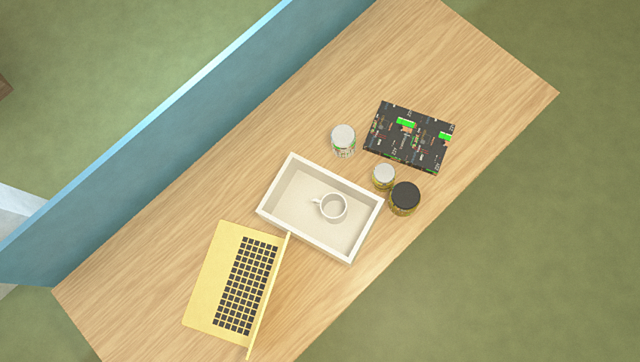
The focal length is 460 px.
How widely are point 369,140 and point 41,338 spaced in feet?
5.397

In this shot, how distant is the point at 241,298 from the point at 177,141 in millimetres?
497

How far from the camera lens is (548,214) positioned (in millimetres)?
1942

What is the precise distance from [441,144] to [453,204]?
0.663 m

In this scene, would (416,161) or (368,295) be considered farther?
(368,295)

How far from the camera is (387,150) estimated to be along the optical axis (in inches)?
55.06

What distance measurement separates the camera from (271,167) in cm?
145.0

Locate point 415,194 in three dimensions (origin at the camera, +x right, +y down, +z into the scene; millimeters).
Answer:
(266, 37, 1289)

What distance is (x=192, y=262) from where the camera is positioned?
138.7cm

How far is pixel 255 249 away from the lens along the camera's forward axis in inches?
53.91

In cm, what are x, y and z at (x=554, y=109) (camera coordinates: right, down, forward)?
(104.6, -31.8, 206.6)

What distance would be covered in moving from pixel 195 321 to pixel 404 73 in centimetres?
99.8

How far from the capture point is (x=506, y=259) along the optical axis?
190.4 cm

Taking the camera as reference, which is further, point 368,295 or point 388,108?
point 368,295

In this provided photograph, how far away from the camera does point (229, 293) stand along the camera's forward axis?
134.0cm

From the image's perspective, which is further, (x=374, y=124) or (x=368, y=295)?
(x=368, y=295)

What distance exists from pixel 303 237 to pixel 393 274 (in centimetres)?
78.7

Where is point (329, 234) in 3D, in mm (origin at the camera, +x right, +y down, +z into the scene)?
(28, 158, 1374)

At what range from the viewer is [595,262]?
1.875 m

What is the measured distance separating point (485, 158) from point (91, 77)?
1919mm

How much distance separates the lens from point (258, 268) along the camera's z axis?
4.443 ft
